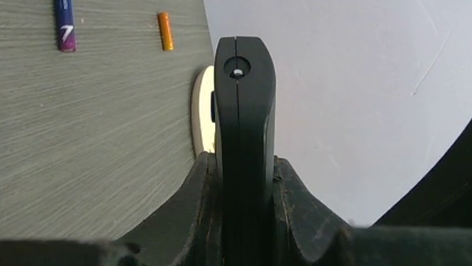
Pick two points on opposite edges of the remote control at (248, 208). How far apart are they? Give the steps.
True size ≈ 1.1 cm
Endpoints: (223, 208), (272, 208)
Size in pixels = 272 - 223 = 49 px
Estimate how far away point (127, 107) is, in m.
0.392
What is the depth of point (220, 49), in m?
0.101
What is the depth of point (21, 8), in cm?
27.3
